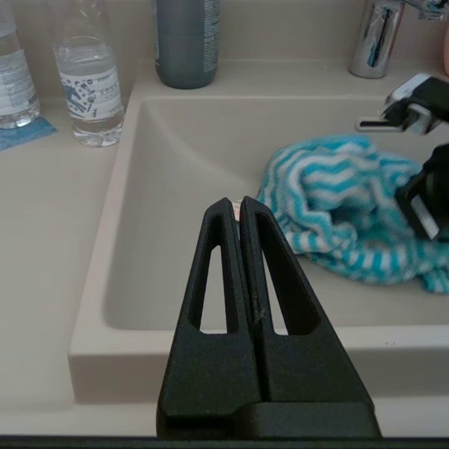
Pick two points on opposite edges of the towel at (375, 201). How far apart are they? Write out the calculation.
Real span: about 12.8 cm
Edges: (340, 275), (398, 156)
Span in pixels = sqrt((398 - 340)^2 + (275 - 156)^2) = 132 px
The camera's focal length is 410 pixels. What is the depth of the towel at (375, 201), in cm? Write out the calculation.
Depth = focal length * real span / span in pixels = 410 * 12.8 / 132 = 39.8 cm
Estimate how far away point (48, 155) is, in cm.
45.8
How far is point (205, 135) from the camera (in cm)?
48.0
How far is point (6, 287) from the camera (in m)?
0.322
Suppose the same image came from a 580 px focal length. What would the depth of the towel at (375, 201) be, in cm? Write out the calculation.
Depth = focal length * real span / span in pixels = 580 * 12.8 / 132 = 56.2 cm
